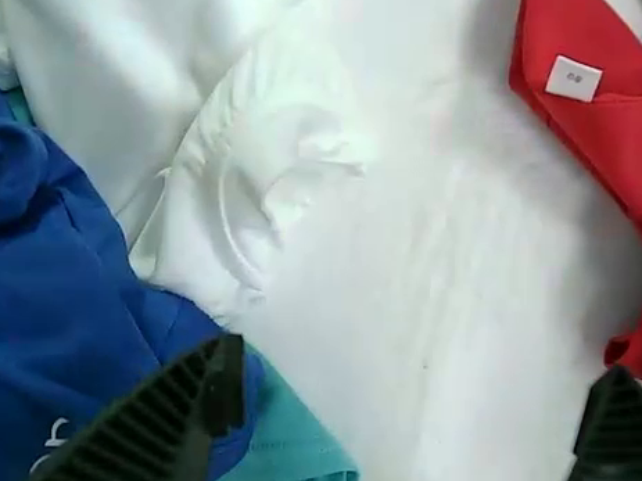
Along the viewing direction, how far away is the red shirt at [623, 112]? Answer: about 22.3 cm
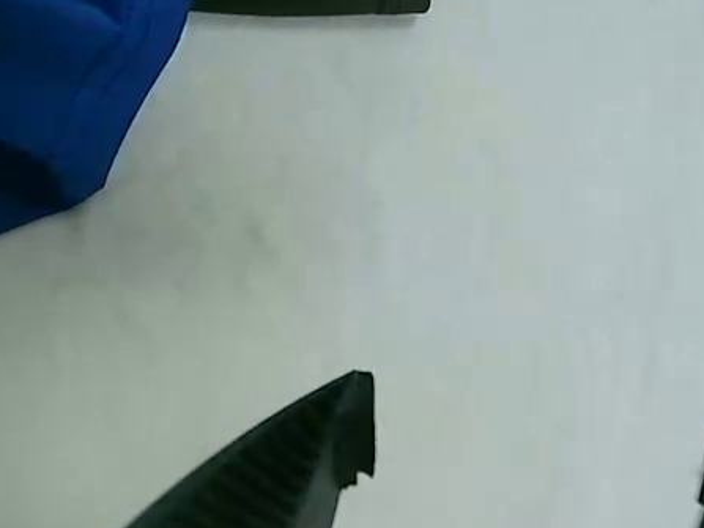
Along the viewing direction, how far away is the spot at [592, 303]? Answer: about 25.1 cm
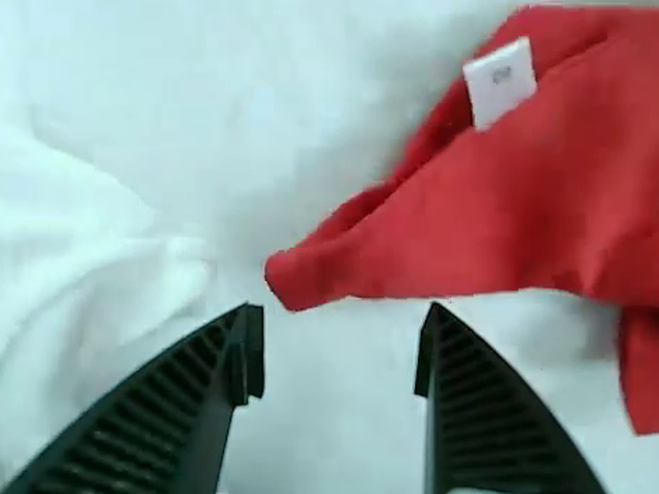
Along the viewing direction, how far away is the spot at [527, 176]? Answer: about 15.7 cm
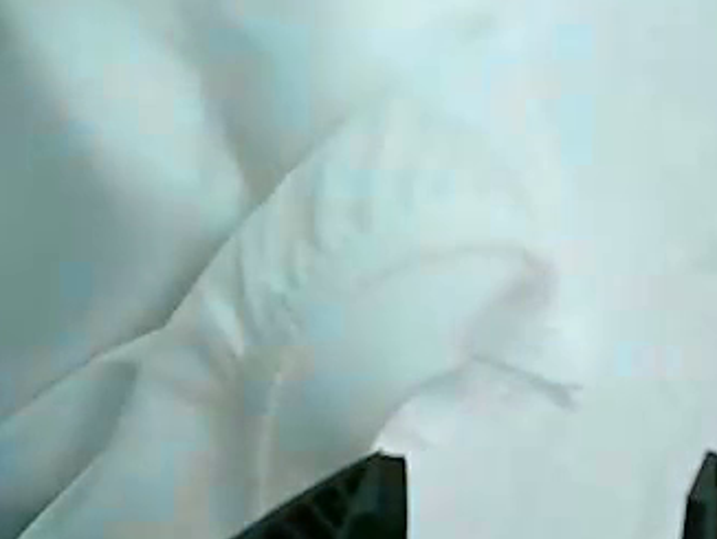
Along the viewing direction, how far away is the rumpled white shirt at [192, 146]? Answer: about 17.2 cm
